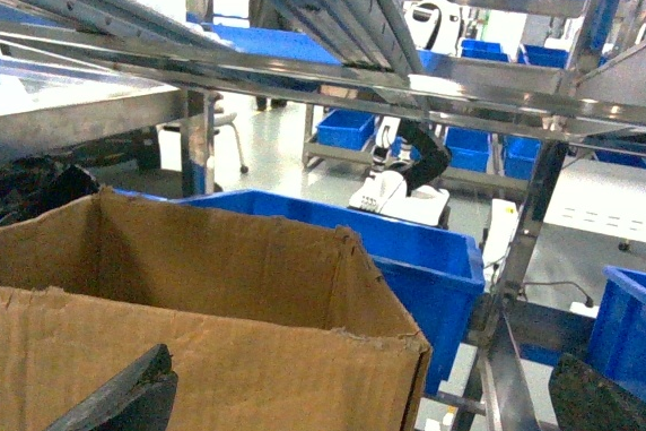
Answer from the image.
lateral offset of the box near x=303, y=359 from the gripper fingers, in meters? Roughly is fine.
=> It's 0.02 m to the left.
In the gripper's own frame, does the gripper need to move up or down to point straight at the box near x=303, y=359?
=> The gripper should go down.
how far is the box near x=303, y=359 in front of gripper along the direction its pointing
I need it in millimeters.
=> Estimated 116 mm.
